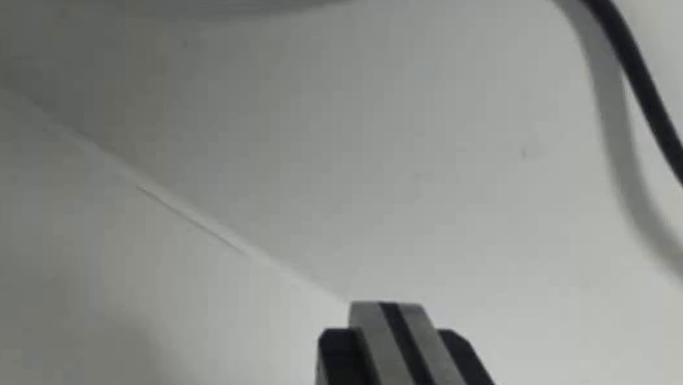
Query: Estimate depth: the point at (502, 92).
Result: Roughly 329 mm
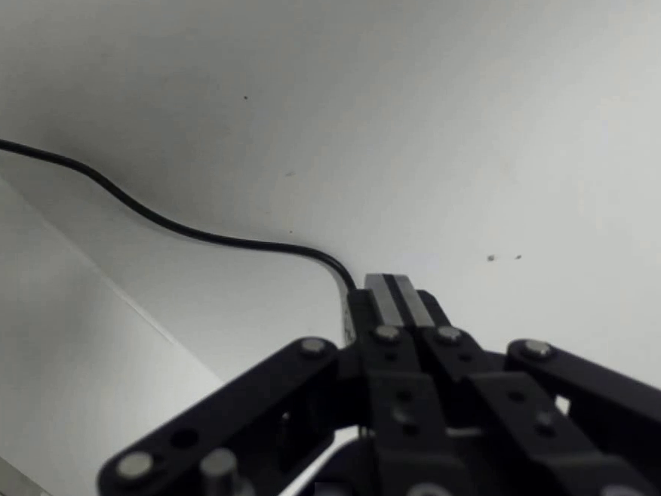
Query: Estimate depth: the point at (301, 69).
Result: Roughly 326 mm
